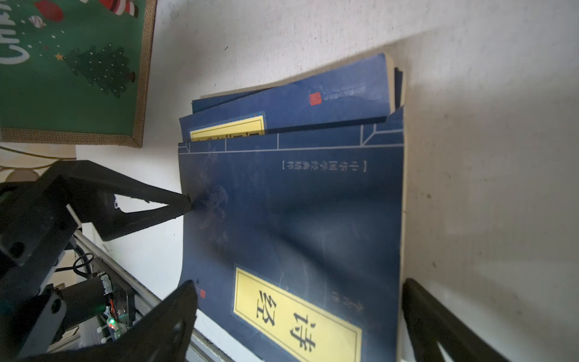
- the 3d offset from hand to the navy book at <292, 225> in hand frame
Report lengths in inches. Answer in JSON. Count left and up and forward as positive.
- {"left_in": 0.1, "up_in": 0.3, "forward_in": 1.4}
